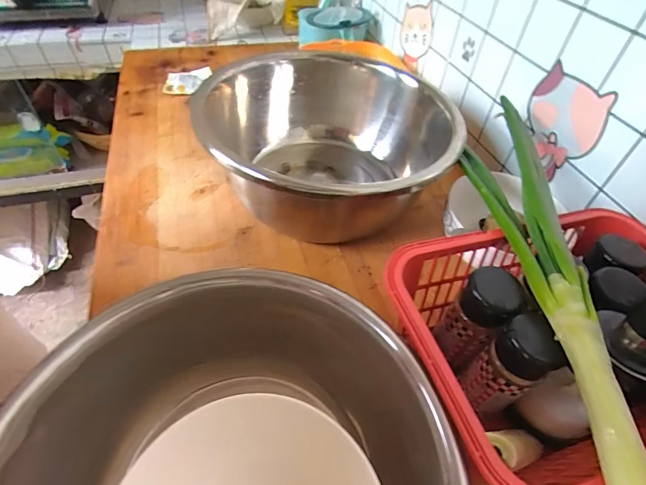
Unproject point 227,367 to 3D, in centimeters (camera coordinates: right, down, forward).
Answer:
(-7.4, 9.7, 28.5)

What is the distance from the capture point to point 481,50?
1.606 ft

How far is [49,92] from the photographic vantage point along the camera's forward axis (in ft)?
3.833

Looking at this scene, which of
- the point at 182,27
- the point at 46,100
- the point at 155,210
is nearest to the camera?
the point at 155,210

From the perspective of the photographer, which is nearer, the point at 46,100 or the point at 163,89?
the point at 163,89

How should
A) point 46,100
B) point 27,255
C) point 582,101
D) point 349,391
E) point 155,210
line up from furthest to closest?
point 27,255 → point 46,100 → point 155,210 → point 582,101 → point 349,391

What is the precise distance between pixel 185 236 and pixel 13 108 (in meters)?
0.988

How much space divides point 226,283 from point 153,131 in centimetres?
39.3

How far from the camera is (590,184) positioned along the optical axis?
0.371 metres

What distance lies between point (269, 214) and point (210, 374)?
17.7 cm

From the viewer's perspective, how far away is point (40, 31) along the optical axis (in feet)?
2.707

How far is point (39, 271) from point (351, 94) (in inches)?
53.82

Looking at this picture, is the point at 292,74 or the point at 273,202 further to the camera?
the point at 292,74

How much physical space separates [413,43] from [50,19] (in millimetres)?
803

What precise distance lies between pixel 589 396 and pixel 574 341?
0.103 ft

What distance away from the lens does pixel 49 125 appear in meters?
1.076

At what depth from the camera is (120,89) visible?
64.5 centimetres

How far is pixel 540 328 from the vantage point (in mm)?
245

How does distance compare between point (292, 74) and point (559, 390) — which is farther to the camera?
point (292, 74)

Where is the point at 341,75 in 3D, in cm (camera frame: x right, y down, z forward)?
(2.5, -23.5, 51.7)

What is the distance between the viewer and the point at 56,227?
1460 mm

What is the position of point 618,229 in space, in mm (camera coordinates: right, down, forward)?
(257, -11, 321)

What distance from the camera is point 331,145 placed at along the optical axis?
54.6 centimetres
